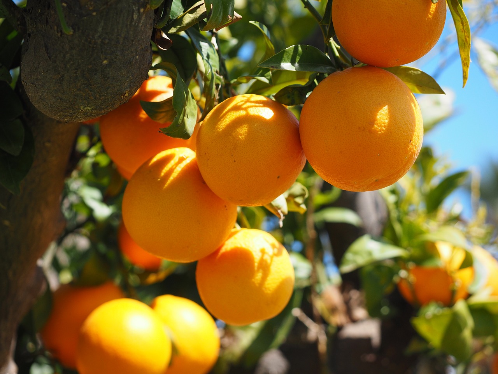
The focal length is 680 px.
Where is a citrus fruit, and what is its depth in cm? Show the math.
Pixel: (361, 129)
Edges: (353, 190), (370, 66)
Span in the image = √((370 − 353)² + (190 − 66)²) = 125 px
Real span ≈ 7.9 cm
Depth = focal length × real span / span in the image = 680 × 7.9 / 125 = 43.0 cm
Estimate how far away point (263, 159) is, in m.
0.444
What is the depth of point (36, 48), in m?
0.422
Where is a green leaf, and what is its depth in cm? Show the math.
Pixel: (300, 60)
Edges: (261, 62), (332, 62)
Span in the image = 332 − 261 = 71 px
Real span ≈ 4.7 cm
Depth = focal length × real span / span in the image = 680 × 4.7 / 71 = 45.0 cm
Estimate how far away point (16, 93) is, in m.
0.523
